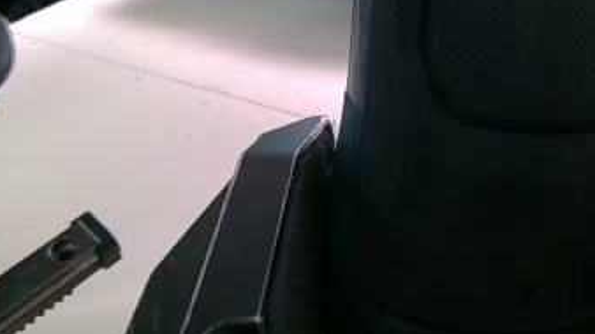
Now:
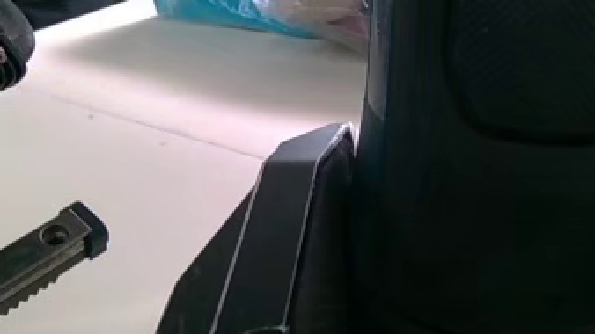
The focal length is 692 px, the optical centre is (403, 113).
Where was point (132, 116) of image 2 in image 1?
[176, 76]
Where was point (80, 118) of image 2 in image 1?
[127, 80]
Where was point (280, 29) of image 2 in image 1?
out of view
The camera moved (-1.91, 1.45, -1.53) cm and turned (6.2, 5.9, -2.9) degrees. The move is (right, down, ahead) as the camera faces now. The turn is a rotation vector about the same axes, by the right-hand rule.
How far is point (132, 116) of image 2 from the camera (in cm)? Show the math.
In image 1: (176, 76)
Lens distortion: small
Corrected for the turn = (176, 76) rotated by (-6.2, -5.9, 2.9) degrees = (95, 137)
Shift in x = 95 - 132 = -37 px
Pixels from centre = 95 - 403 = -308 px
Depth = (focal length × move right - pixels from centre × move ahead) / shift = (692 × (-1.91) - (-308) × (-1.53)) / (-37) = (-1321.72 - 471.24) / (-37) = -1792.96 / (-37) = 48.5 cm
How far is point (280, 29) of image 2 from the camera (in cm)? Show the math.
In image 1: out of view, so can't triangulate
Depth by eye ≈ 61.6 cm
